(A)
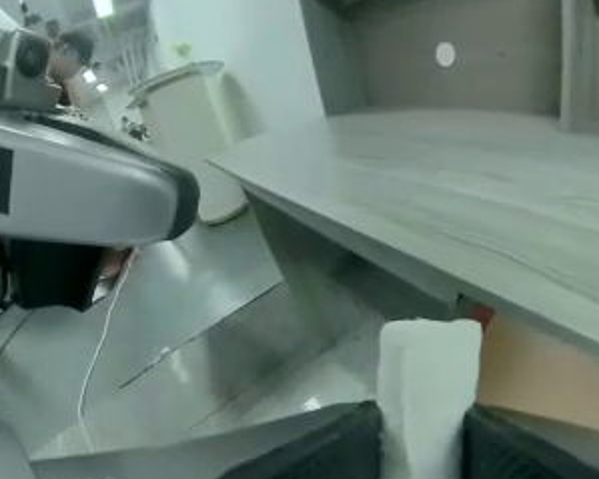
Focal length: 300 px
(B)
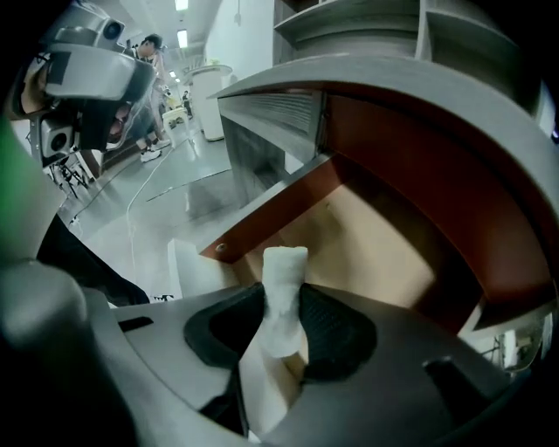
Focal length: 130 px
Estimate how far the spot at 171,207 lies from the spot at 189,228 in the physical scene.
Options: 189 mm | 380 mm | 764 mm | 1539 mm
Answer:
189 mm
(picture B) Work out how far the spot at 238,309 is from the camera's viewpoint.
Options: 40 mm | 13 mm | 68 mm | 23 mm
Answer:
68 mm
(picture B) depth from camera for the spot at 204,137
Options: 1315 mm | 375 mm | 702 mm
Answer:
1315 mm
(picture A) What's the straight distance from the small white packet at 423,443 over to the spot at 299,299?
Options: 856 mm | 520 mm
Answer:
856 mm
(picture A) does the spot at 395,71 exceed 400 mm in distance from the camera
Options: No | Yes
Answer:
Yes
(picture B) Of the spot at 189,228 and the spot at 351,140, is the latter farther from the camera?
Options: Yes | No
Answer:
No
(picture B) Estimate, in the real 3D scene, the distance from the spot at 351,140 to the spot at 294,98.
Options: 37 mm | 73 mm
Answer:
73 mm
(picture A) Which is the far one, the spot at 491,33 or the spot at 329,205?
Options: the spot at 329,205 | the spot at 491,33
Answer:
the spot at 491,33
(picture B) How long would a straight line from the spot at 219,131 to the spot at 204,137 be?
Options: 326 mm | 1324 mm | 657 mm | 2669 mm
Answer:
326 mm
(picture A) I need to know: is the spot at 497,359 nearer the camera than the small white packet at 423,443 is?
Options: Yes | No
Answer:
No
